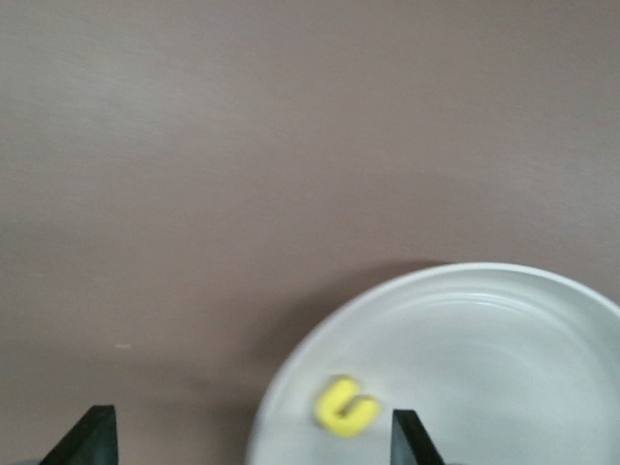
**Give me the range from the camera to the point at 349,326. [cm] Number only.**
20.9

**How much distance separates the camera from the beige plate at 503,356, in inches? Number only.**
8.8

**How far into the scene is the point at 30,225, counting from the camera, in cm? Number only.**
21.9

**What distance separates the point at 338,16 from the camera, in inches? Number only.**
8.7

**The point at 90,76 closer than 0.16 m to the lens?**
No.

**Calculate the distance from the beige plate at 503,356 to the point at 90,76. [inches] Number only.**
9.3

